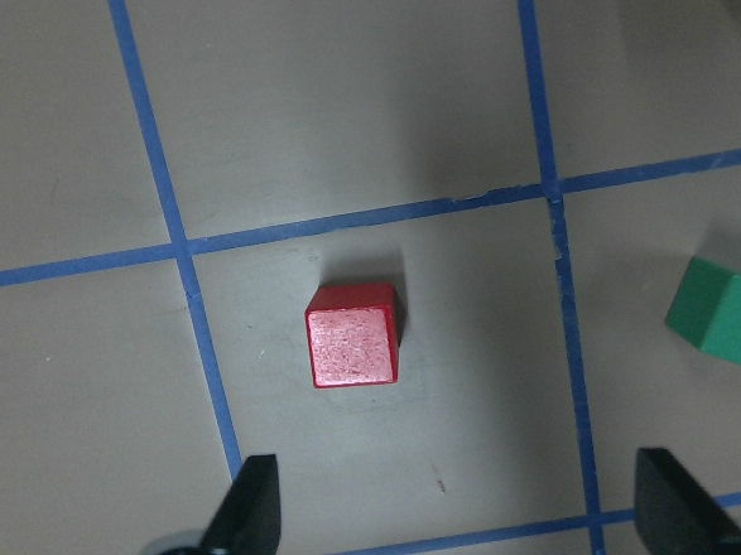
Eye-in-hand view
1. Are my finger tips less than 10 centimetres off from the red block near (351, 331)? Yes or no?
No.
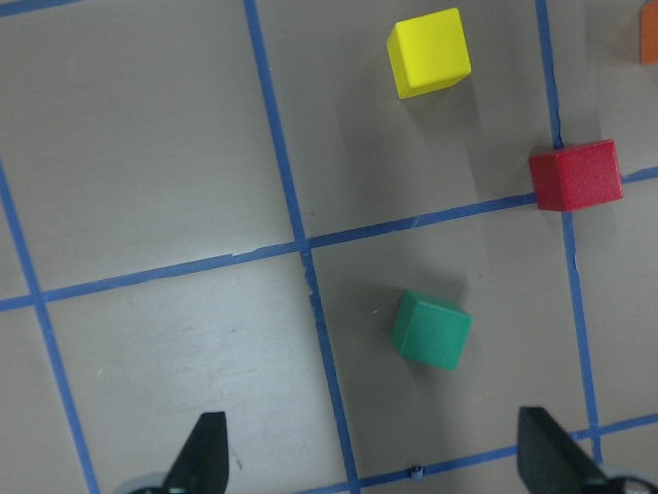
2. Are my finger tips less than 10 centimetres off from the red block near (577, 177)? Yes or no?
No.
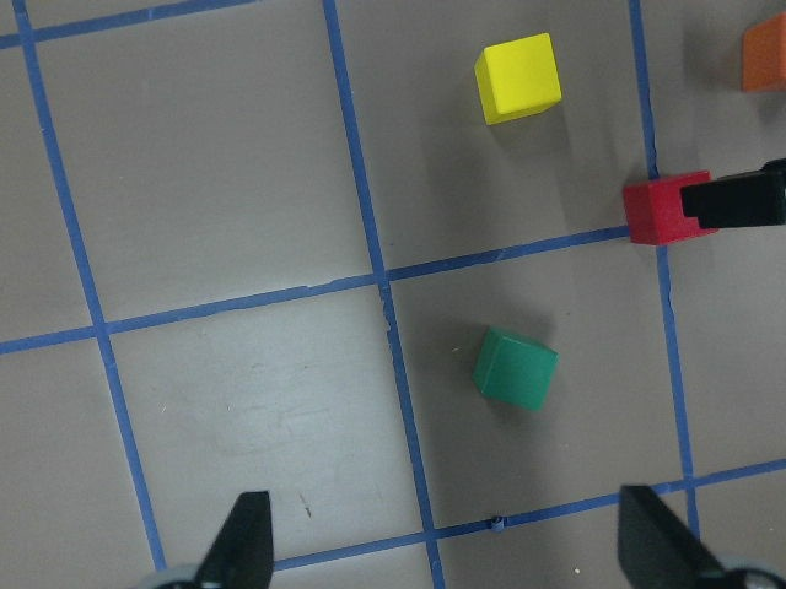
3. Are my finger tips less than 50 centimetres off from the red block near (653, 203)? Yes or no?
Yes.
